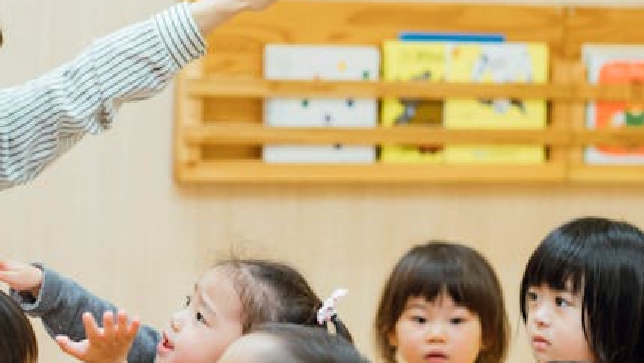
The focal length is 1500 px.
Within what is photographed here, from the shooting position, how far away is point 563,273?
2483 mm

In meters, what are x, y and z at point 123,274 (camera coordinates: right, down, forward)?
(-0.53, 0.25, 3.97)

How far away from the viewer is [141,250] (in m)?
3.98

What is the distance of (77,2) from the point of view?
3868mm

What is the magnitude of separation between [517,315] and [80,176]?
137 cm

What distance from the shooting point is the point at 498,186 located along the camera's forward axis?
168 inches

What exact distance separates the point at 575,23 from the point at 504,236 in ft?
2.07

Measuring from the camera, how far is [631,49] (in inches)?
170

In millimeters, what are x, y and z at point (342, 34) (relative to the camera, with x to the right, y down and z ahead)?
(55, -398, 4066)

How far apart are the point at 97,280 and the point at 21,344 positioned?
2.17m

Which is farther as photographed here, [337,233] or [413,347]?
[337,233]

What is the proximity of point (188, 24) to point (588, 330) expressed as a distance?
808 mm

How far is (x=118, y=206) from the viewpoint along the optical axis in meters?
3.96

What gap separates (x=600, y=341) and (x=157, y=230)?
180 centimetres

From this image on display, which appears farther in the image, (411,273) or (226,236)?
(226,236)

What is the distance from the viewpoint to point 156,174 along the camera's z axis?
399 cm

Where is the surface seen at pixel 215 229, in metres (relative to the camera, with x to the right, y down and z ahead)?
(-0.29, 0.13, 4.04)

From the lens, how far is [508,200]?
169 inches

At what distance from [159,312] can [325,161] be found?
605 millimetres

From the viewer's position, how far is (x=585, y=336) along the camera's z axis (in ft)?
8.02

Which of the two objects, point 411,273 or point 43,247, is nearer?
point 411,273
